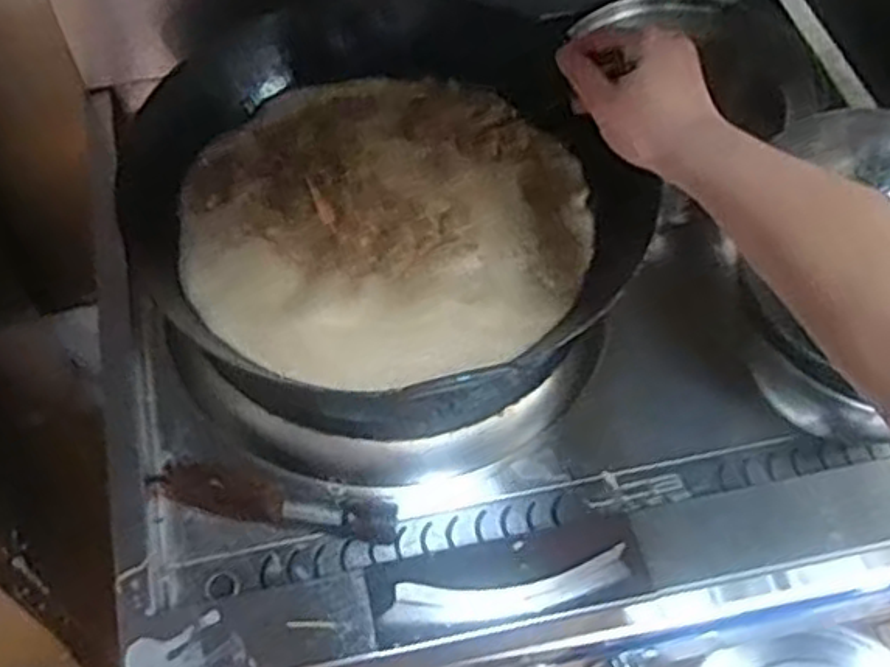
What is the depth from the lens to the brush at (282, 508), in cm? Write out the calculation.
Edges: (152, 478), (396, 530)
Actual span across the line of sight ≈ 23.8 cm
Span in the image = √((396 - 152)² + (530 - 478)²) = 249 px
Focal length ≈ 920 px
Distance from the camera = focal length · actual span / span in the image = 920 · 23.8 / 249 = 87.9 cm
